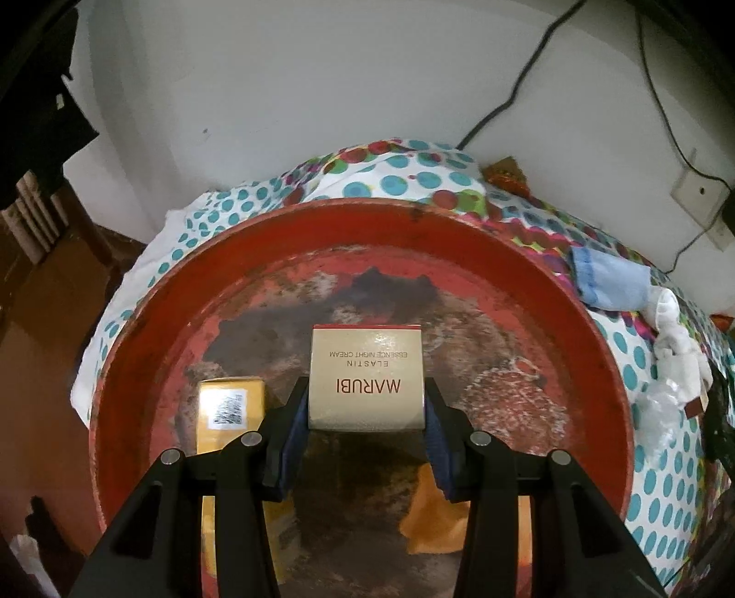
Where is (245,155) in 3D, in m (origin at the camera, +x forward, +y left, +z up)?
(0.415, 0.213, 0.277)

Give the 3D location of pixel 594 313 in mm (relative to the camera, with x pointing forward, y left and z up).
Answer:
(201, -213, -1)

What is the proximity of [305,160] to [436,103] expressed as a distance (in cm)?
22.1

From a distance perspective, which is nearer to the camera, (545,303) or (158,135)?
(545,303)

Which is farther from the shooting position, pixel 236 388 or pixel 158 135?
pixel 158 135

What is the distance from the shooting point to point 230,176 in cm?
46.8

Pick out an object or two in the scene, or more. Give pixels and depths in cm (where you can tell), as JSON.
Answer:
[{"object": "beige cream box", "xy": [366, 377], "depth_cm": 10.8}, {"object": "yellow box", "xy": [230, 414], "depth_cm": 10.2}, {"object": "round red tray", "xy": [128, 322], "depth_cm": 12.9}, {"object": "orange scrap", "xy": [433, 520]}, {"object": "dotted cloth", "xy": [643, 363]}]

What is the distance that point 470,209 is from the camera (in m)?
0.237

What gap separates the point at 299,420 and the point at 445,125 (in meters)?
0.343

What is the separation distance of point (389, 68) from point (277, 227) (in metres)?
0.247

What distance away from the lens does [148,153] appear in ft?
1.545

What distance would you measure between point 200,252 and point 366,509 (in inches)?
7.23

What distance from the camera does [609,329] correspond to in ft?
0.630

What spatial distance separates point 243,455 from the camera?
6.7 cm

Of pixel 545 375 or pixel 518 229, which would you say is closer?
pixel 545 375

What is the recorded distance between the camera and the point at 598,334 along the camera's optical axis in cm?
14.2

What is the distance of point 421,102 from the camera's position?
265 mm

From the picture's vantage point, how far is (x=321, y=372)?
0.358ft
